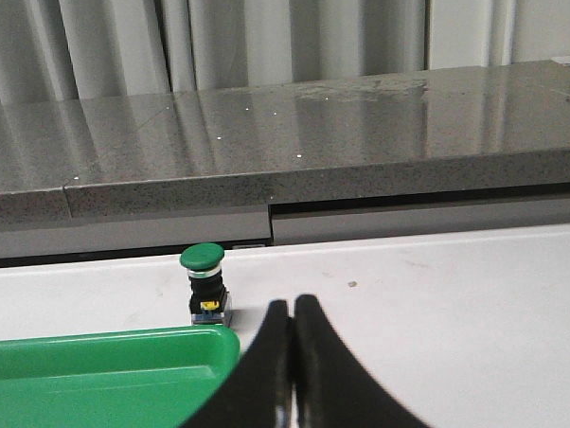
For this image, determine the depth of the green button at x=205, y=282. I need it in centimeters.
=> 39.7 centimeters.
Is the camera closer to the surface at x=64, y=189 than to the surface at x=439, y=335? (yes/no)
=> No.
Any idea how far the surface at x=26, y=215 is from the green button at x=205, y=282? I need it in centimeters.
=> 27.4 centimeters.
Which of these two is further from the camera: the surface at x=82, y=338, the surface at x=26, y=215?
=> The surface at x=26, y=215.
what is distance between the surface at x=122, y=299 and the surface at x=66, y=219
I need it in centimeters.
=> 12.9 centimeters.
Estimate how far the surface at x=64, y=189 lies from the surface at x=439, y=335 in the physical scene. I need it in centimeters.
=> 41.8 centimeters.
depth from camera for the surface at x=66, y=219
I need it in centimeters.
=> 54.1 centimeters.
